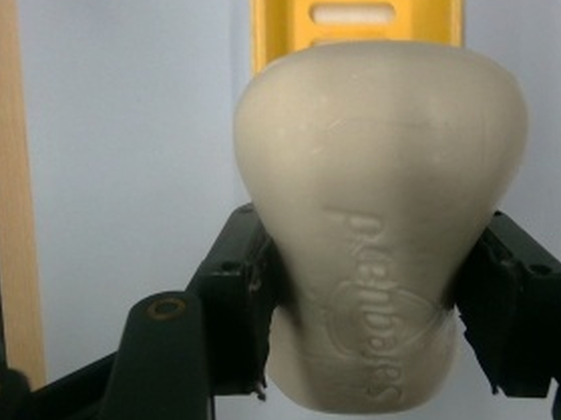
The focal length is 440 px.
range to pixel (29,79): 9.3 inches
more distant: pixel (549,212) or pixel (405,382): Pixel (549,212)
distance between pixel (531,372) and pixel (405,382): 1.0 inches
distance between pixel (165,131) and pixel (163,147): 0.3 inches
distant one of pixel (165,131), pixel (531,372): Pixel (165,131)
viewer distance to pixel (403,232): 2.5 inches
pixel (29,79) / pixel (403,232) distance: 9.3 inches
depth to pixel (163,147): 9.3 inches
